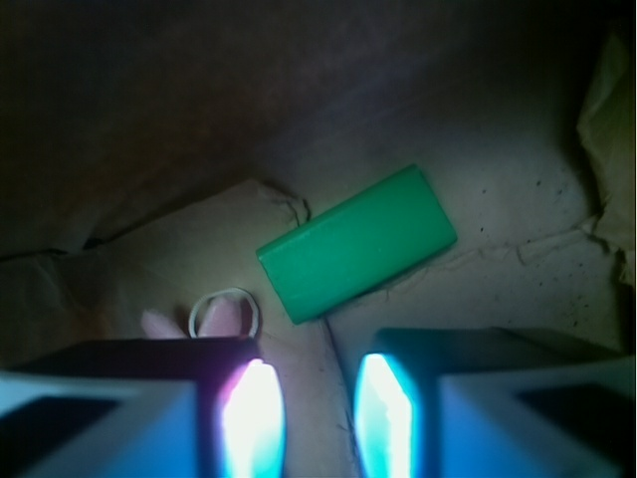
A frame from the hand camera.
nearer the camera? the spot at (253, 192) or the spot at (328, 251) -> The nearer one is the spot at (328, 251).
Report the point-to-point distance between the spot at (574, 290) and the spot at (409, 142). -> Straight line: 7.4 centimeters.
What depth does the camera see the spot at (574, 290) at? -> The depth is 10.2 centimeters.
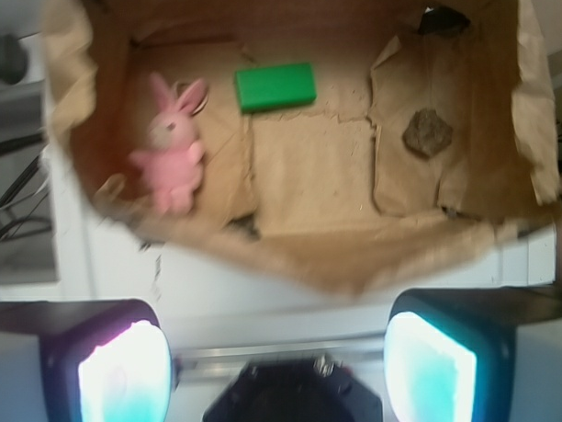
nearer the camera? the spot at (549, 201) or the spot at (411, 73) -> The nearer one is the spot at (549, 201).
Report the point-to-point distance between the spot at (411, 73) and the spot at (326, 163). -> Straight line: 10.1 centimeters.
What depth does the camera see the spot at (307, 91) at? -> The depth is 23.2 centimeters.
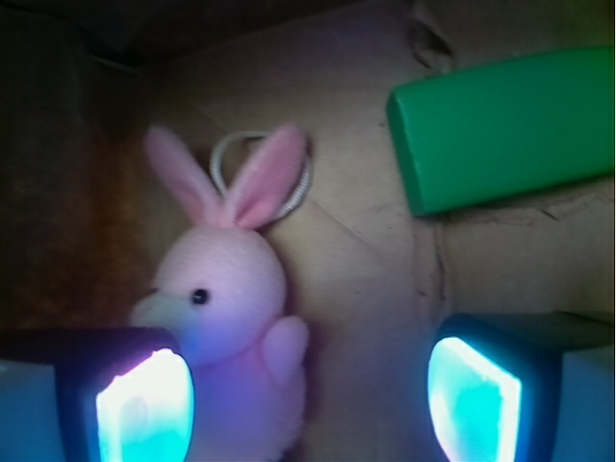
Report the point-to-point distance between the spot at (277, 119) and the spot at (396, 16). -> Straight line: 4.5 centimeters.
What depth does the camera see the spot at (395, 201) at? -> The depth is 8.8 centimeters.
